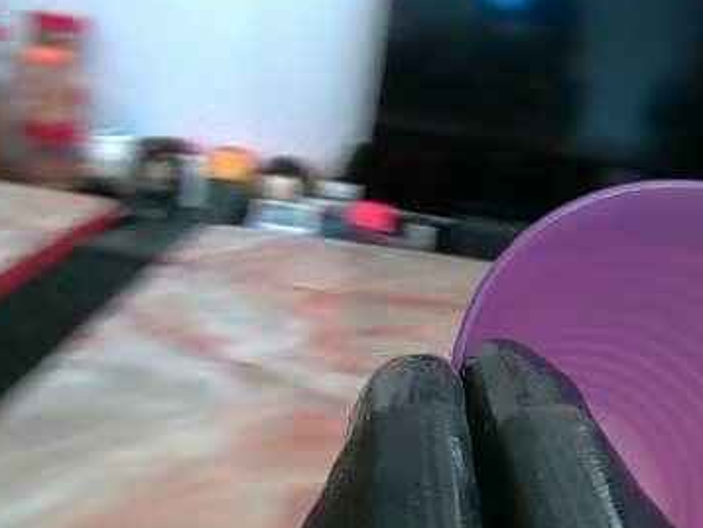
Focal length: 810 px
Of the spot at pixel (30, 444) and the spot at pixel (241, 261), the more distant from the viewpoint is the spot at pixel (241, 261).
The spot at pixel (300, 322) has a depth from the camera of 61.1 cm.
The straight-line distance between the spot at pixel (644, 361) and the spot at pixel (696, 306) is 1.6 cm.
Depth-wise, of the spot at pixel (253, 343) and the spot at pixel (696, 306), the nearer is the spot at pixel (696, 306).
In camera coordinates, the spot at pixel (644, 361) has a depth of 15.4 cm.
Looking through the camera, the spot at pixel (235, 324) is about 58.8 cm away.
